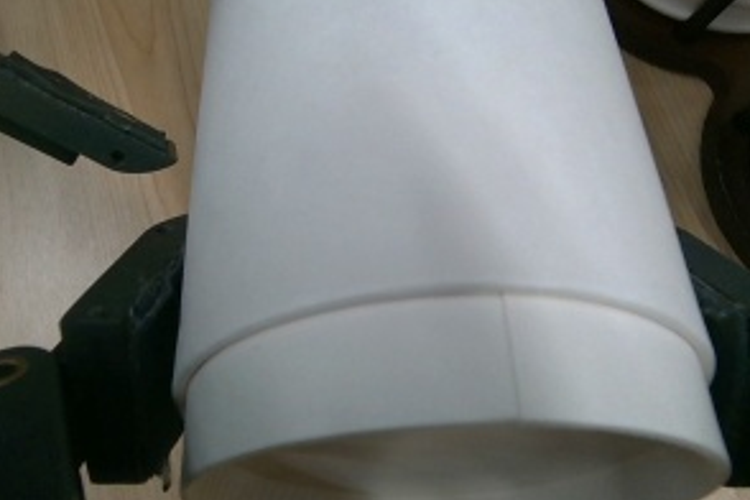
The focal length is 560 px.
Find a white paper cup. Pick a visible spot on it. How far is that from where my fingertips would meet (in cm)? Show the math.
Where the fingertips would meet: pixel (404, 246), depth ~ 11.2 cm
White paper cup: pixel (422, 177), depth ~ 5.7 cm
Forward = object depth - fingertip depth = 5.7 - 11.2 = -5.5 cm
Right of the fingertips ~ -0.3 cm
Down from the fingertips ~ -1.0 cm
Total distance = sqrt(forward**2 + right**2 + down**2) = sqrt((-5.5)**2 + (-0.3)**2 + (-1.0)**2) = 5.6 cm
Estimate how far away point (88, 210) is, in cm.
19.6
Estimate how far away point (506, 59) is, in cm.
6.3
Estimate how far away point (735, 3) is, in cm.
18.2
